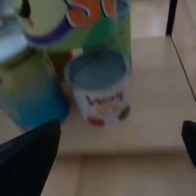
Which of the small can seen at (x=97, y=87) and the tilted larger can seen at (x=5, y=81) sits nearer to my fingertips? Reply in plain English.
The closer one is the small can.
